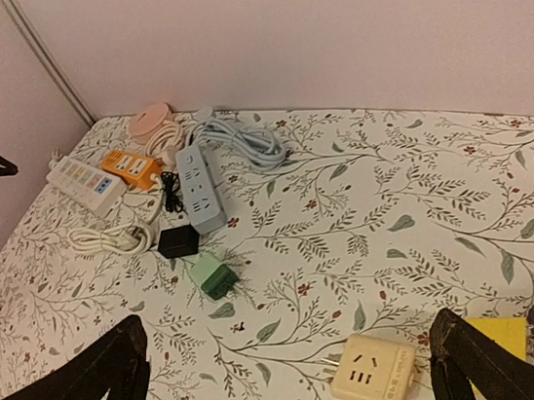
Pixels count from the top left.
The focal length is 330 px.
Operator: Okay, so there's the black adapter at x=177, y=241. Is the plug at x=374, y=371 farther from the camera than that, or closer?
Robot: closer
Operator: which direction does the black adapter have to move sideways to be centered in the pic?
Robot: right
Operator: The white power strip at x=97, y=190 stays put; if you carried the plug there, would you move it right or left across the image?
Robot: left
Operator: Is a finger opening of 5 centimetres too small for the black adapter? Write 1 for yes and 0 for no.
Robot: 0
Operator: If the robot picked up the orange power strip at x=136, y=168, which horizontal direction would it need to carry it to reach the plug?
Robot: right
